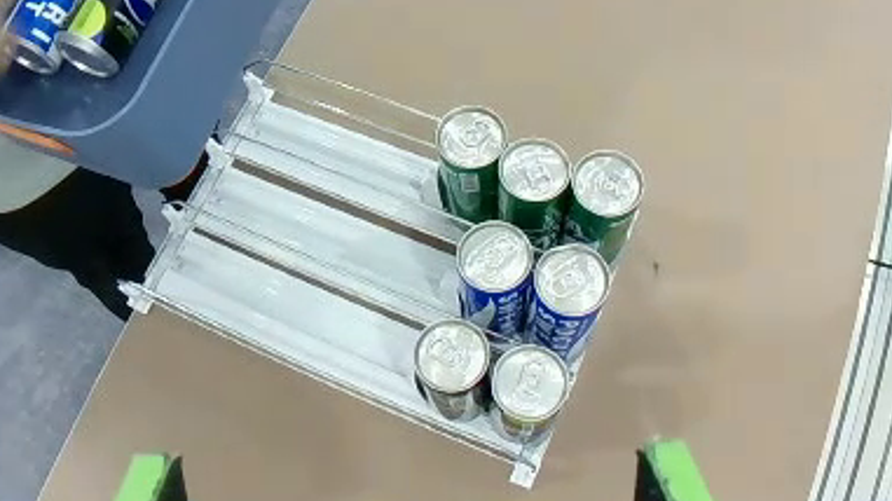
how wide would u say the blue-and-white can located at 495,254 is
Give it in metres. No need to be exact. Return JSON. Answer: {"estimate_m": 0.05}
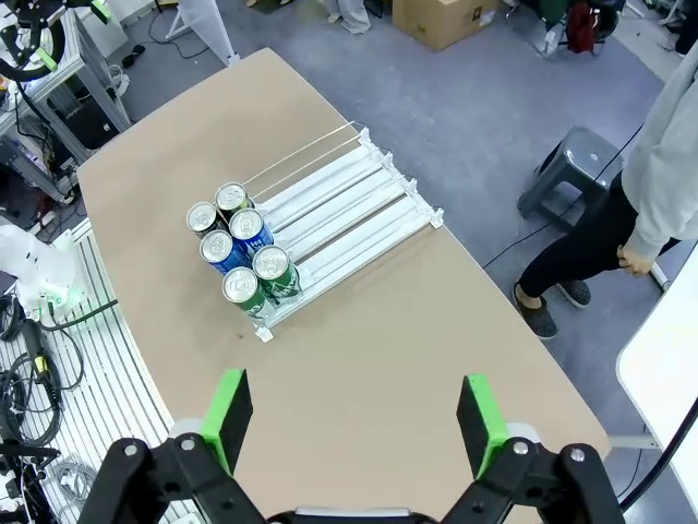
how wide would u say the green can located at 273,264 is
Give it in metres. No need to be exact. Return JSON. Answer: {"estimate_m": 0.05}
